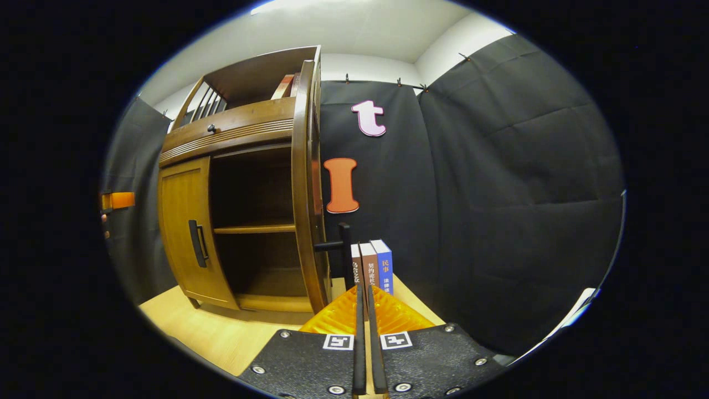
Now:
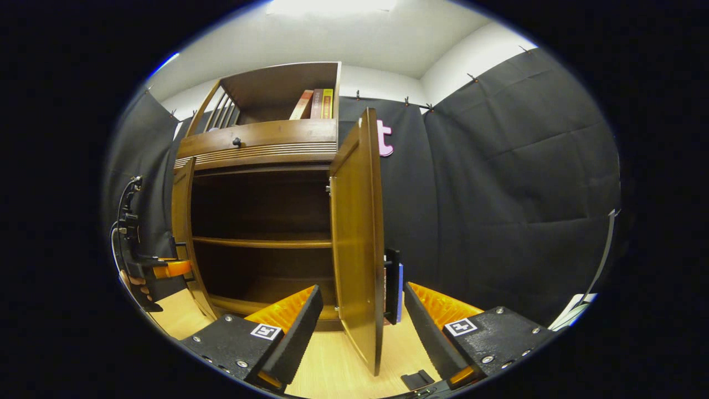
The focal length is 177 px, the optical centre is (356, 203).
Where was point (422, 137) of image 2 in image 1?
[417, 117]
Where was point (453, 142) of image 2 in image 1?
[449, 120]
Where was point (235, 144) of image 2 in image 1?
[210, 130]
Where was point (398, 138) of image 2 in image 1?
[391, 118]
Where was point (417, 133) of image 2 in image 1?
[412, 113]
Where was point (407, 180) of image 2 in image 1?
[402, 161]
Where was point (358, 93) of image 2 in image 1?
[347, 76]
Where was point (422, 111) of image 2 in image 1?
[416, 91]
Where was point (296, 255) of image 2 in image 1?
[285, 243]
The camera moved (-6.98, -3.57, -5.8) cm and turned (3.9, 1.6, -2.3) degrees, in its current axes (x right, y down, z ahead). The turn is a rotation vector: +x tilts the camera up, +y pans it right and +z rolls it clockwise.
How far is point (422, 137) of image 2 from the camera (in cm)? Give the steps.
In image 1: (417, 117)
Lens distortion: too large to triangulate
Depth ≈ 116.5 cm
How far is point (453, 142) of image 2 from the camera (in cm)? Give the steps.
In image 1: (449, 120)
Lens distortion: too large to triangulate
Depth ≈ 97.7 cm
